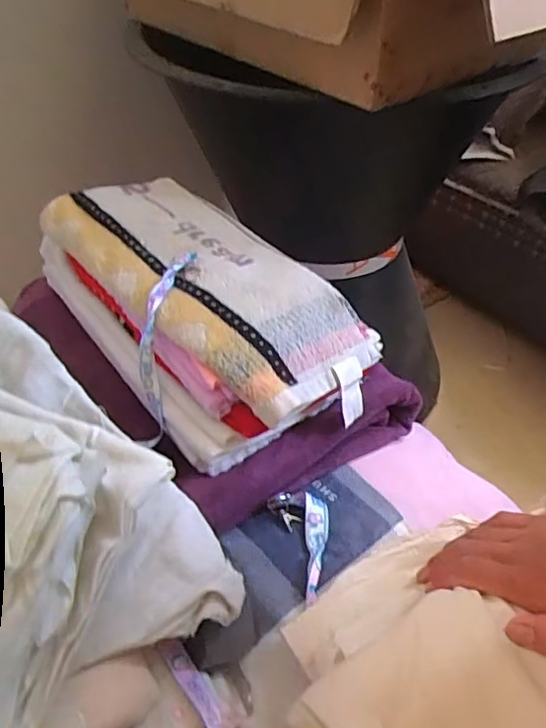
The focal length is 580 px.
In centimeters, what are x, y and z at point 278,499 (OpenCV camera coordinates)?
(0.5, 11.6, 49.0)

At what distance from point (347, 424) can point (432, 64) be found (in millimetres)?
423

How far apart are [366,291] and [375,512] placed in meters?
0.57

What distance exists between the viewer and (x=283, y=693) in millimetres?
405

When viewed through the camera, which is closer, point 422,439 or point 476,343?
point 422,439

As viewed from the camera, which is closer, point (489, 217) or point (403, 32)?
point (403, 32)

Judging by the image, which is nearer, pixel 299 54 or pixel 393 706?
pixel 393 706

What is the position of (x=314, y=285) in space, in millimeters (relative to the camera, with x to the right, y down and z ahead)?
(39, -73, 531)

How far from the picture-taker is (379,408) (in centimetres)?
53.3

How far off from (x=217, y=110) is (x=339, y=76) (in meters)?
0.18

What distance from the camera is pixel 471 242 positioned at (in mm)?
1377

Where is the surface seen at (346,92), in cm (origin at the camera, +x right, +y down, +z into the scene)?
(7.7, -28.7, 60.7)

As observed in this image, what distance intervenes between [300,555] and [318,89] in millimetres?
490

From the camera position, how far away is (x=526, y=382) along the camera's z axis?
131.5 centimetres

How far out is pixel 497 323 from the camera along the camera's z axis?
56.36 inches

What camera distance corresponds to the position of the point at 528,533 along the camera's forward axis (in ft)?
1.36

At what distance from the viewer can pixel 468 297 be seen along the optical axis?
1.48 m

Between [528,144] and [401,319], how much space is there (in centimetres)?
54.5

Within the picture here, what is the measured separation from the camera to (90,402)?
452 millimetres

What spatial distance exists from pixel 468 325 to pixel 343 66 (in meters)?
0.98

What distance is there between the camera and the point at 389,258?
101.5 centimetres

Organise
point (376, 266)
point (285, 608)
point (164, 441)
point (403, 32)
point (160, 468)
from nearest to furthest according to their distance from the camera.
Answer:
point (160, 468)
point (285, 608)
point (164, 441)
point (403, 32)
point (376, 266)

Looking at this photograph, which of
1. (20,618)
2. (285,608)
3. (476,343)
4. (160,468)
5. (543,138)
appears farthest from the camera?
(476,343)
